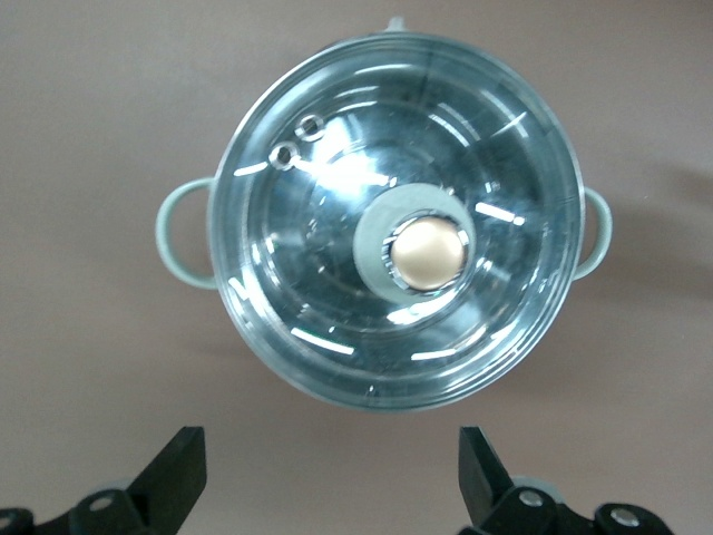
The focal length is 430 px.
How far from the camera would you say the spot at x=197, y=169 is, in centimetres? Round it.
I'd estimate 38 centimetres.

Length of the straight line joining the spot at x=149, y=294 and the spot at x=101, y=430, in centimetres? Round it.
Estimated: 15 centimetres.

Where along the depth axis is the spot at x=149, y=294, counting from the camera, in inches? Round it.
Around 15 inches.

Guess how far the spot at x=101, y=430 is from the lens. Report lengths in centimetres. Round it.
Roughly 41 centimetres from the viewpoint.

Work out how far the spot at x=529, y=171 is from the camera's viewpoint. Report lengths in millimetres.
Estimated at 303 millimetres.

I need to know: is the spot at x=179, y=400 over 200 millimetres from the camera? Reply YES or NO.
YES.

